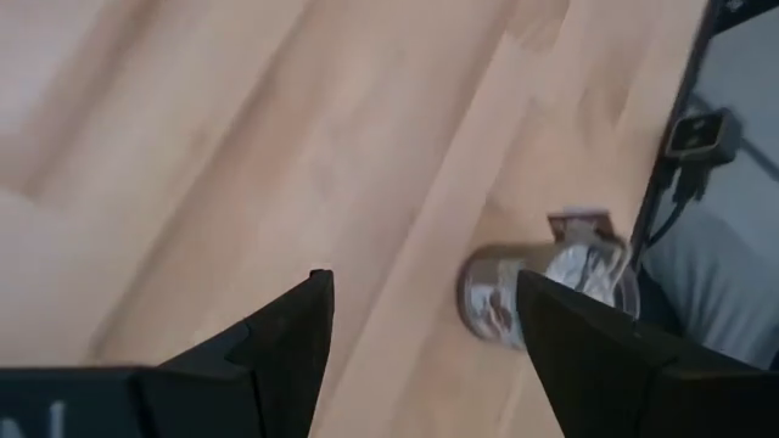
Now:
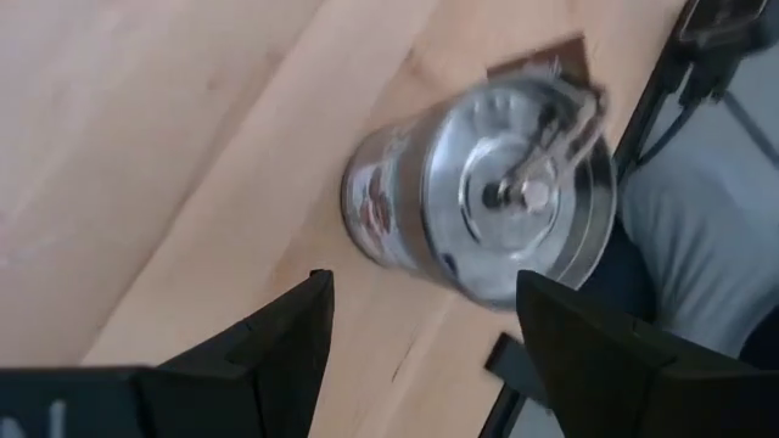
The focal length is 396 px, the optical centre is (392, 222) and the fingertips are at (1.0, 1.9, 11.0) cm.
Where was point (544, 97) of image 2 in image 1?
[589, 247]
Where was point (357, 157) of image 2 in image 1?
[470, 271]
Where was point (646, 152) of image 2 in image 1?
[655, 234]
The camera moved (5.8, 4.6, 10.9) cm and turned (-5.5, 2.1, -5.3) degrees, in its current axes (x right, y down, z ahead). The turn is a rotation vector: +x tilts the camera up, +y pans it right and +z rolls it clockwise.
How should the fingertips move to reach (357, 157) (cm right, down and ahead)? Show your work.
Match in image 1: (470, 271)
Lens distortion: small
With the camera's turn undone = (470, 271) rotated by (5.5, -2.1, 5.3) degrees = (451, 239)
Disparity in x = 451 - 357 = 94 px
Pixels from centre = 451 - 392 = 59 px
Depth = (focal length * move right - pixels from centre * move ahead) / disparity = (396 * 5.8 - 59 * 10.9) / 94 = (2296.8 - 643.1) / 94 = 1653.7 / 94 = 17.6 cm
Right of the camera = (x - centre x) * depth / focal length = (357 - 392) * 17.6 / 396 = -1.6 cm
Down from the camera = (y - centre y) * depth / focal length = (157 - 222) * 17.6 / 396 = -2.9 cm
From the fingertips = (right, down, depth) - fingertips = (-1.6, -2.9, 17.6) - (1.0, 1.9, 11.0) = (-2.6, -4.8, 6.6) cm
If I closed now, would that point be between the fingertips? no
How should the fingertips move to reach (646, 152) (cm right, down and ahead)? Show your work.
Match in image 1: (655, 234)
Lens distortion: small
With the camera's turn undone = (655, 234) rotated by (5.5, -2.1, 5.3) degrees = (634, 219)
Disparity in y = 219 - 152 = 67 px
Pixels from centre = 219 - 222 = -3 px
Depth = (focal length * move down - pixels from centre * move ahead) / disparity = (396 * 4.6 - (-3) * 10.9) / 67 = (1821.6 - (-32.7)) / 67 = 1854.3 / 67 = 27.7 cm
Right of the camera ≈ 18.1 cm
Down from the camera ≈ -5.0 cm
From the fingertips = (right, down, depth) - fingertips = (18.1, -5.0, 27.7) - (1.0, 1.9, 11.0) = (17.1, -6.9, 16.7) cm
If I closed now, would that point be between the fingertips? no
